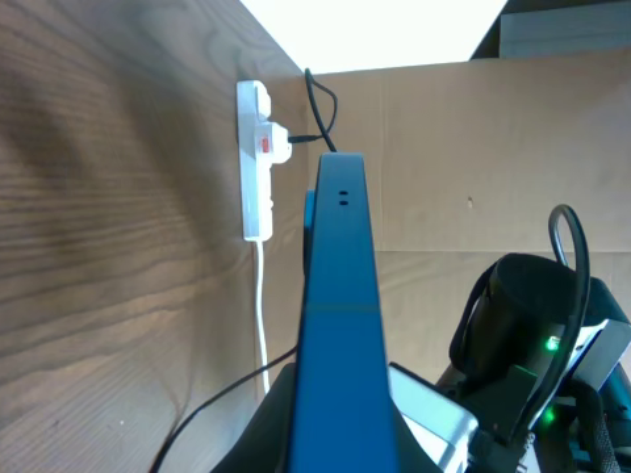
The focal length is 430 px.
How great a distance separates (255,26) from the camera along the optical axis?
0.644 metres

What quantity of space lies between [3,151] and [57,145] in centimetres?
3.8

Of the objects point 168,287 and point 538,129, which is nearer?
point 168,287

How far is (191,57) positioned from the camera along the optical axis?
426mm

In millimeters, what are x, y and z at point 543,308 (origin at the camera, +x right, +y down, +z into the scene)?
(110, 34, 203)

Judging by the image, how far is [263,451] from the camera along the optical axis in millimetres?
60

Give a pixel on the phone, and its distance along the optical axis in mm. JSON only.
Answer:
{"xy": [337, 302], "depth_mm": 84}

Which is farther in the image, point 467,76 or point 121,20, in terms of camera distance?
point 467,76

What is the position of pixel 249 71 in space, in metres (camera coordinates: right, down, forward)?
(-0.094, -0.233, 0.604)

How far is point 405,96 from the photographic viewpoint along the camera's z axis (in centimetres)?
93.3

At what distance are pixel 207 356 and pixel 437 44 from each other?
68.9cm

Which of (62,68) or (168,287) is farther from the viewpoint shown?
(168,287)

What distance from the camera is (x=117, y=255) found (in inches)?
12.10

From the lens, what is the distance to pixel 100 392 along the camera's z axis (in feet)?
0.937

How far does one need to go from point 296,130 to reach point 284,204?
0.208m

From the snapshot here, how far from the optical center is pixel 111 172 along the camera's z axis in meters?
0.300

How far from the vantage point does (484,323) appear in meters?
0.223

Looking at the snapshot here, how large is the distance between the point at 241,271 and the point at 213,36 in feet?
0.930
